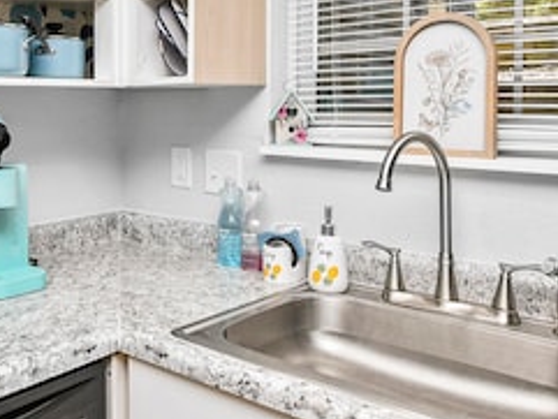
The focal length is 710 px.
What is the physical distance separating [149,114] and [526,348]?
1.17 metres

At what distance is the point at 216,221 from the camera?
202cm

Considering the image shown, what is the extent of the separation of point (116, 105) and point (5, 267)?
76 cm

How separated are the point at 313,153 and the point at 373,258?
0.29 metres

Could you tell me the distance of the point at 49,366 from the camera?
1.21 m

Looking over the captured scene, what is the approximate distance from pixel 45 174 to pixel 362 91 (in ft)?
2.90

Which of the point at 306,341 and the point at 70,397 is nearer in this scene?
the point at 70,397

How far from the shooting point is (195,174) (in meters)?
2.05

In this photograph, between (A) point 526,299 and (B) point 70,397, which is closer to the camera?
(B) point 70,397

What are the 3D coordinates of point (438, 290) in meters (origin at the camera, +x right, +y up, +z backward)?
(0.32, -0.16, -1.64)

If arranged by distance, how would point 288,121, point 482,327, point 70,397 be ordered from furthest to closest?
1. point 288,121
2. point 482,327
3. point 70,397

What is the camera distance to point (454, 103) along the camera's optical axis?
167cm

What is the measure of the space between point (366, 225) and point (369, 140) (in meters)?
0.21

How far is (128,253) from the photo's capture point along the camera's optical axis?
2081 millimetres

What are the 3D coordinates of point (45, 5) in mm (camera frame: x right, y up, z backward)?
(-648, 570, -1849)

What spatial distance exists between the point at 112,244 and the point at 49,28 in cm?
68

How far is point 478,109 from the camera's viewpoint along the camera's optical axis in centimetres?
165

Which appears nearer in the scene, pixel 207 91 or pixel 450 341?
pixel 450 341

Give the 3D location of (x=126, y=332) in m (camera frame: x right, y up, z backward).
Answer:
(-0.30, -0.24, -1.36)

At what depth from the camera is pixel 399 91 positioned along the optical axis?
5.64 ft

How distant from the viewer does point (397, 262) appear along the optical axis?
169 cm

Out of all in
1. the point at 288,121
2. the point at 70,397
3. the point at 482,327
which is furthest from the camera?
the point at 288,121

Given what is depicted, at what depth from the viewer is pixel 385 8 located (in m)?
1.79
